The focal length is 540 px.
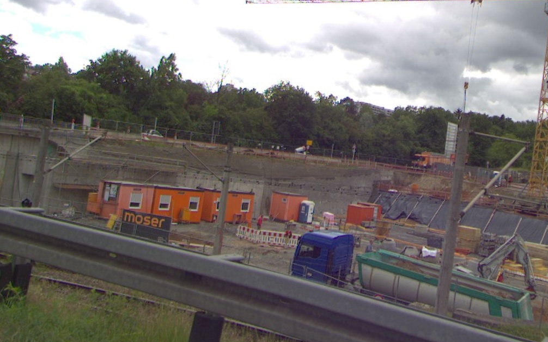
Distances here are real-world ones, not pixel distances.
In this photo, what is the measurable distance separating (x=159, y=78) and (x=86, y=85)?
12.3m

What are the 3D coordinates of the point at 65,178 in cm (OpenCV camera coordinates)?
(-1619, 55, 4592)

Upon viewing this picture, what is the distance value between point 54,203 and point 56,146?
638cm

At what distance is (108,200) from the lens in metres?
42.5

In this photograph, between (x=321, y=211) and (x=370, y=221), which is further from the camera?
(x=321, y=211)

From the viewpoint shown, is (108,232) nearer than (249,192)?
Yes

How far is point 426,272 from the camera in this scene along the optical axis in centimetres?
2585

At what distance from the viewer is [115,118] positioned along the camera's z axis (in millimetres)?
70484

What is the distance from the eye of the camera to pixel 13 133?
45791 mm

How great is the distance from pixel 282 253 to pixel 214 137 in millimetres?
44572

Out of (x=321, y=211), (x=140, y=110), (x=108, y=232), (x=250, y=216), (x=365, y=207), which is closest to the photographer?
(x=108, y=232)

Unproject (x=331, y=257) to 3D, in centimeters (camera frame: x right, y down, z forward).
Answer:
(287, 413, 2643)

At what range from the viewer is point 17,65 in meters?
66.8

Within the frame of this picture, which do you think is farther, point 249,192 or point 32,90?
point 32,90

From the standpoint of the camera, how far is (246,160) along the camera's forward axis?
65084 millimetres

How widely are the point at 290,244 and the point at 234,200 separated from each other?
38.8ft

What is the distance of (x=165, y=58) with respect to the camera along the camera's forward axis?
82158mm

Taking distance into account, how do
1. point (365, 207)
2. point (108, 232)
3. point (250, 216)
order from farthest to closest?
1. point (365, 207)
2. point (250, 216)
3. point (108, 232)

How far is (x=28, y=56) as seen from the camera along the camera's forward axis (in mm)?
67269

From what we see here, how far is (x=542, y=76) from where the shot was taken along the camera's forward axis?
63405mm

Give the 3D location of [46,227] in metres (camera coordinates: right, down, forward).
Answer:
(-14.86, 3.61, 38.88)

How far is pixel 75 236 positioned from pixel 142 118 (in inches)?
1500

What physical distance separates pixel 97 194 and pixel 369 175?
4258 centimetres
